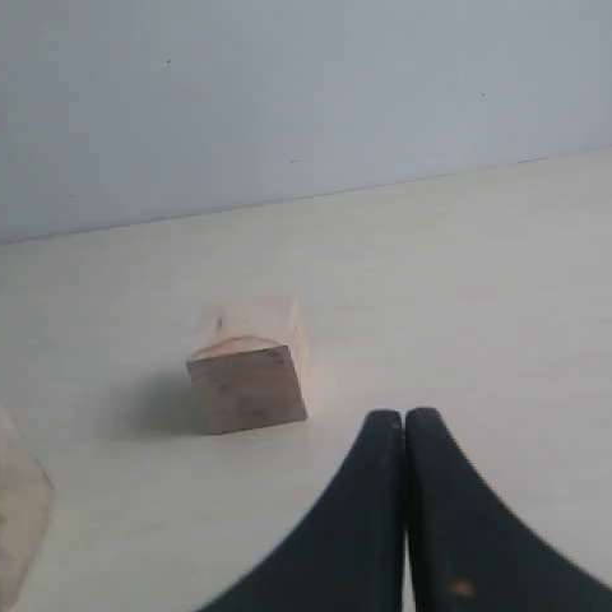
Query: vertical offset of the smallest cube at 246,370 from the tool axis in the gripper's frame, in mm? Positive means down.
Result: 100
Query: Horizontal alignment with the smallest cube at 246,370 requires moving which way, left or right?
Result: left
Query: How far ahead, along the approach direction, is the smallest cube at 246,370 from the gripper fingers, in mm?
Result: 221
